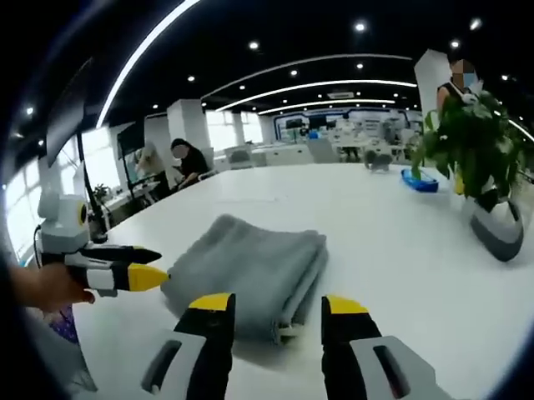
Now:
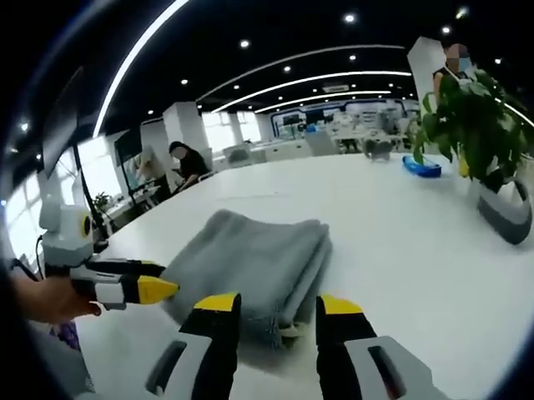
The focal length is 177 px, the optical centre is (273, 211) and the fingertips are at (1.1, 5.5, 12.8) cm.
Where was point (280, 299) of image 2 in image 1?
[279, 302]
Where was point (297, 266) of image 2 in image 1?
[296, 272]
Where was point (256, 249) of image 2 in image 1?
[258, 255]
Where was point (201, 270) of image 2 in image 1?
[207, 273]
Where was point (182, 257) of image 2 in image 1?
[187, 259]
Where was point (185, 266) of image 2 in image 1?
[191, 268]
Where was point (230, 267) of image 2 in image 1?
[234, 271]
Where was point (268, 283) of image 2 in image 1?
[268, 287]
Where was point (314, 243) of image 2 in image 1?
[311, 253]
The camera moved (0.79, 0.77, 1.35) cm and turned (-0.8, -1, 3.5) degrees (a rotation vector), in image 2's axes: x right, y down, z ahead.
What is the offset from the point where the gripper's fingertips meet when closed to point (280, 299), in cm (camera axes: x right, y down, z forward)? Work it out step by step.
In image 1: (279, 302)
Lens distortion: small
Corrected for the turn = (279, 302) rotated by (0.8, 1, -3.5) degrees = (287, 298)
Parallax in x = 287 − 280 = 7 px, too small to triangulate
Estimated depth ≈ 12.9 cm
Right of the camera ≈ 0.5 cm
Down from the camera ≈ 7.0 cm
Offset = (right, down, depth) − fingertips = (0.5, 7.0, 12.9) − (1.1, 5.5, 12.8) = (-0.6, 1.5, 0.1) cm
Would closing now pinch that exact spot? maybe
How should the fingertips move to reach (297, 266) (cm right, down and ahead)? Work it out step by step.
In image 1: (296, 272)
Lens distortion: small
Corrected for the turn = (296, 272) rotated by (0.8, 1, -3.5) degrees = (303, 268)
Parallax in x = 303 − 297 = 6 px, too small to triangulate
Estimated depth ≈ 16.2 cm
Right of the camera ≈ 2.3 cm
Down from the camera ≈ 5.2 cm
Offset = (right, down, depth) − fingertips = (2.3, 5.2, 16.2) − (1.1, 5.5, 12.8) = (1.2, -0.3, 3.4) cm
Would closing now pinch that exact spot? no
